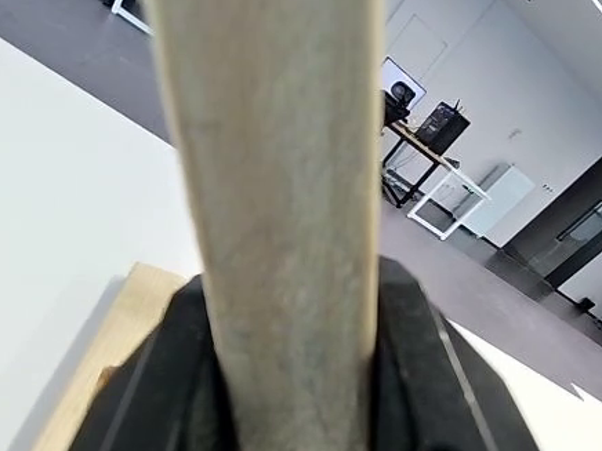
[INFO] the spot at pixel (x=293, y=47) depth (from camera): 53 millimetres
[INFO] farther from lens, the spot at pixel (x=50, y=338) or the spot at pixel (x=267, y=373): the spot at pixel (x=50, y=338)
[INFO] the spot at pixel (x=214, y=404) observed depth: 59 millimetres
[INFO] the spot at pixel (x=234, y=362) z distance from camera: 61 millimetres
[INFO] measured distance the spot at pixel (x=293, y=47) to the spot at pixel (x=50, y=338): 248 millimetres
[INFO] measured distance the spot at pixel (x=316, y=226) to the spot at pixel (x=358, y=208): 6 millimetres
[INFO] distance from camera to the spot at pixel (x=358, y=208): 57 millimetres
